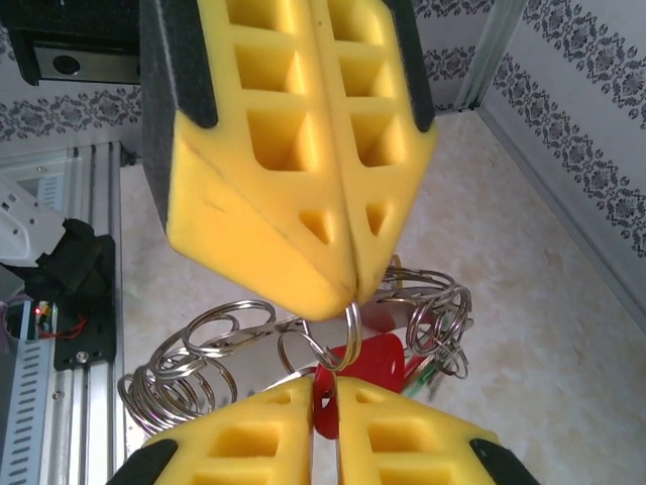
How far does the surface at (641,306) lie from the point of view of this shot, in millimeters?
About 590 mm
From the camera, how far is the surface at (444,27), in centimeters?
About 73.1 cm
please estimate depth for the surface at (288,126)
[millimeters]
About 68 mm
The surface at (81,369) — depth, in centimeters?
About 49.6 cm
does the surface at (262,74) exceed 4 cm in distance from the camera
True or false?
True
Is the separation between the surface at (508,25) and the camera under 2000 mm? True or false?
True
